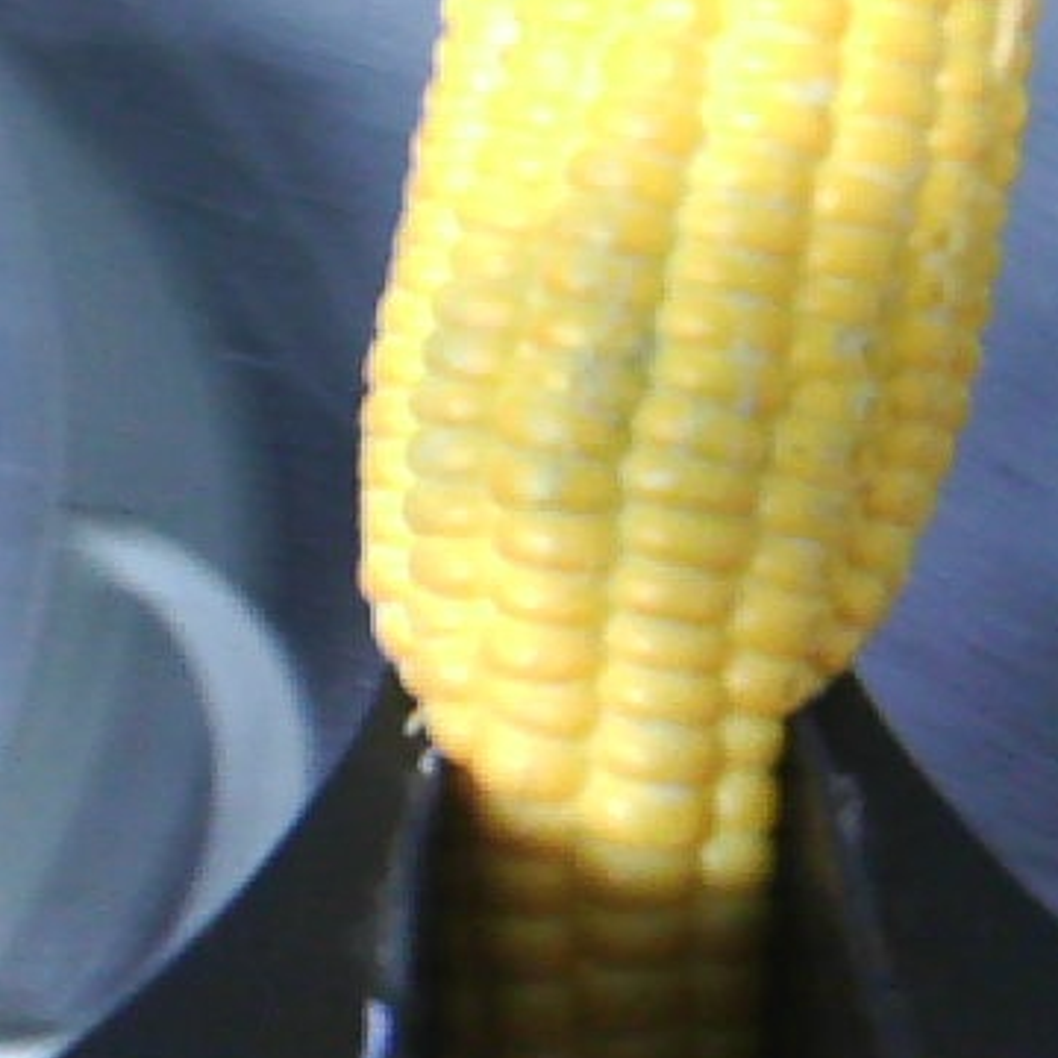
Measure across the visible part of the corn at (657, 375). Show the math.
True size ≈ 4.1 cm
Opposite edges: (380, 321), (954, 434)
Size in pixels = √((954 - 380)² + (434 - 321)²) = 585 px
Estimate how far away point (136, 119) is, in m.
0.350
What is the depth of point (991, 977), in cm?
6.7
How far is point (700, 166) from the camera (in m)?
0.090
